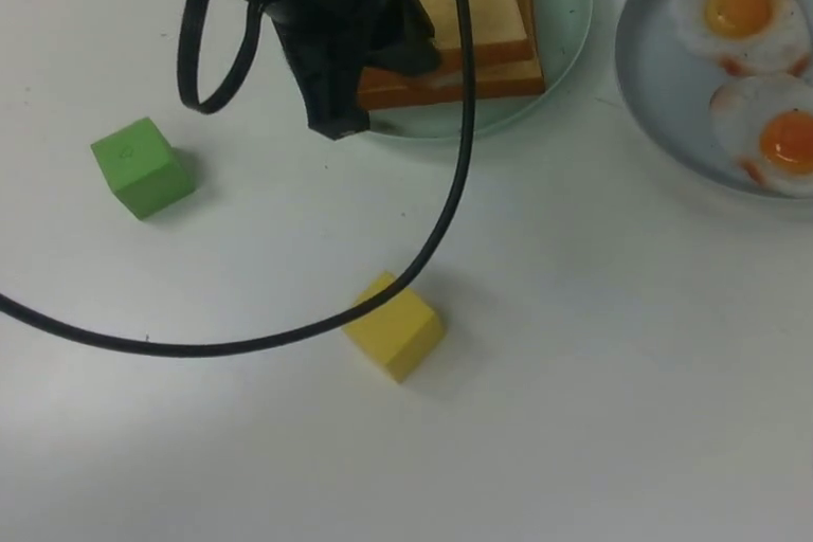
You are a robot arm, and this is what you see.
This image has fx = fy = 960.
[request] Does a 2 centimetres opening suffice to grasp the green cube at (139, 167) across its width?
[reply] Nope
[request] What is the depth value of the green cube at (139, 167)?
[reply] About 50.3 centimetres
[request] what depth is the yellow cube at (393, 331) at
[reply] About 45.3 centimetres
